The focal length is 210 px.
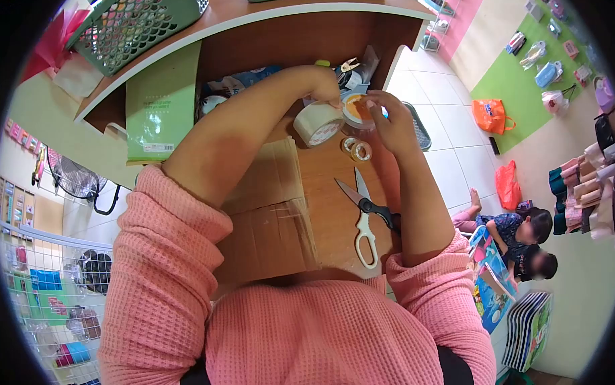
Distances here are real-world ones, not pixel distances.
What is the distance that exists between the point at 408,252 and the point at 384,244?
5.8 cm

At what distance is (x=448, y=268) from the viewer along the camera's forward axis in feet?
0.850

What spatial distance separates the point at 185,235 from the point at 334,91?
28.9cm

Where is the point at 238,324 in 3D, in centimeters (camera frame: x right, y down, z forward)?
(-8.0, 14.9, 19.2)

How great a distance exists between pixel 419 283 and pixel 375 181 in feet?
0.719

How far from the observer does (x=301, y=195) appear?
0.303 meters

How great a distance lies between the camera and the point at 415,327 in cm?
19.1

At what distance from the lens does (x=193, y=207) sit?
0.162m

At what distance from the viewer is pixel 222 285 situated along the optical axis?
277 millimetres

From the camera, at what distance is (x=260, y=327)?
0.192 m

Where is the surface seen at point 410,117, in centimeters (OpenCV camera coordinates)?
(17.9, -13.3, 31.4)

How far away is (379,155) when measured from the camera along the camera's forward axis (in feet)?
1.412

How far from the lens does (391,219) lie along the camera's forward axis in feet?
1.255

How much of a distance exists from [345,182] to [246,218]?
209 mm

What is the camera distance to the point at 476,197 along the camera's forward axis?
1.036m

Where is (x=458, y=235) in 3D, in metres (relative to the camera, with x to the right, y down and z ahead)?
(0.258, 0.071, 0.279)
